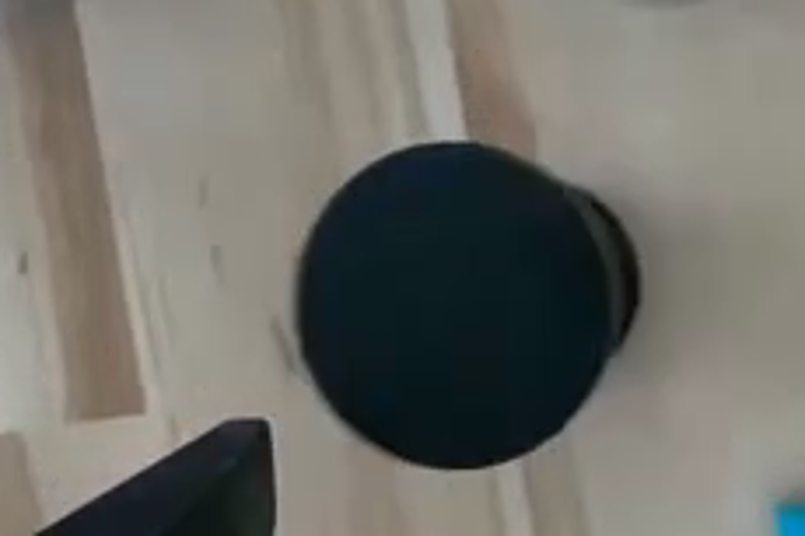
Question: For this image, determine the depth of the black cylinder located at (x=453, y=306). Answer in centimetres. Format: JSON
Answer: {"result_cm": 15.7}

Question: How wide should I open the fingers to get around the black cylinder located at (x=453, y=306) in centimetres? Format: JSON
Answer: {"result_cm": 4.5}

